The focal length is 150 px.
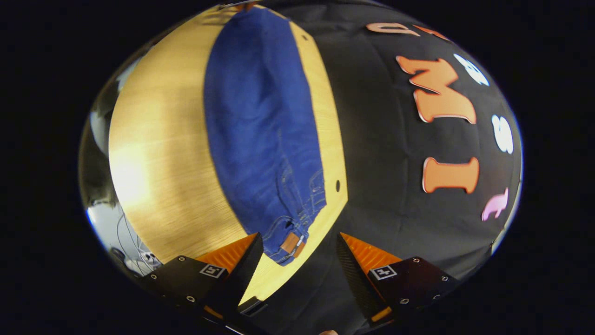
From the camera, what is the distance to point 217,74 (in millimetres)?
156

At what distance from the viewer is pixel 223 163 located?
0.606ft

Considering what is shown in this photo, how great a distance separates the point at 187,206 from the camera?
0.456ft

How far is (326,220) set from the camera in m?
0.465

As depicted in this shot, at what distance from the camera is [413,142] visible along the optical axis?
1.524 feet

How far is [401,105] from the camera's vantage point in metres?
0.444

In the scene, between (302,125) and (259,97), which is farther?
(302,125)

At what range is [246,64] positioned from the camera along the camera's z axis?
194mm

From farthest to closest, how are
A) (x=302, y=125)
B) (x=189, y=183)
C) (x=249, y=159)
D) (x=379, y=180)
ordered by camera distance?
1. (x=379, y=180)
2. (x=302, y=125)
3. (x=249, y=159)
4. (x=189, y=183)

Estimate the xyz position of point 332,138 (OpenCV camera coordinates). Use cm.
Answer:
(12.9, -13.8, 54.4)

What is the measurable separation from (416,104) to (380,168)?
362mm

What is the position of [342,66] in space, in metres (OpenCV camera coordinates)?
(0.211, -0.569, 0.526)

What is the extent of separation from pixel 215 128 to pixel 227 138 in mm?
25

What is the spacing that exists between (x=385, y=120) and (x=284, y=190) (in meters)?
0.528

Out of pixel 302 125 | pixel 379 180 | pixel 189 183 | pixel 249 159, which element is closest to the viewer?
pixel 189 183

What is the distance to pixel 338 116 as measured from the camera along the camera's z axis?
63.0cm

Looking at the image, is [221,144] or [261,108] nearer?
[221,144]

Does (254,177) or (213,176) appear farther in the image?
(254,177)

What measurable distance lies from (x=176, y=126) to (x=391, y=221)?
31.99 inches

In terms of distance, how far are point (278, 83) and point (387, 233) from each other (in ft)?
2.648

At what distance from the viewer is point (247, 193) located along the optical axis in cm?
21.4

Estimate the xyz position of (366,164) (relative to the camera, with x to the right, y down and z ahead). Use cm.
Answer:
(30.3, -3.0, 61.3)

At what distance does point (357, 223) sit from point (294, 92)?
0.707m
